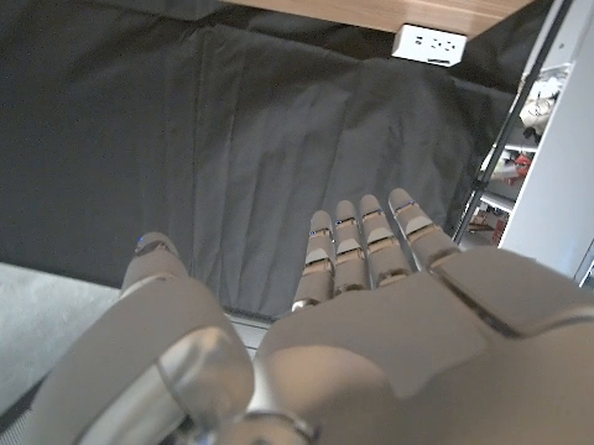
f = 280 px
Query: Is the spot at 500,31 farther from the camera than the spot at 47,99?
Result: no
Query: Is the spot at 36,62 farther from the camera than the spot at 496,97?
Result: yes
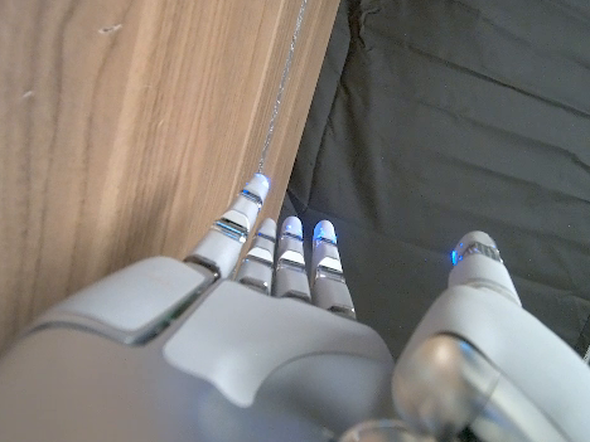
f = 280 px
Query: Is the spot at 59,258 farther from the camera than the spot at 489,190?
Result: no
Query: Is the spot at 532,59 farther from the camera than the spot at 298,35?
Result: yes
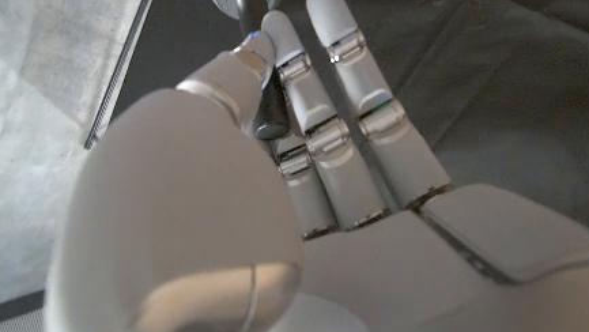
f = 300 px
Query: Is the spot at 46,68 farther from the camera than the spot at 586,36?
Result: yes
Query: Is the spot at 18,93 farther from the camera than the spot at 91,120?
Result: no
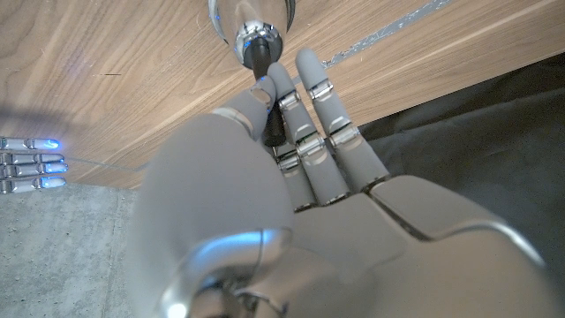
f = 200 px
Query: Is the spot at 299,31 farther from the camera than the spot at 395,49?
Result: no
Query: Is the spot at 123,209 farther from the camera than the spot at 188,53?
Result: yes
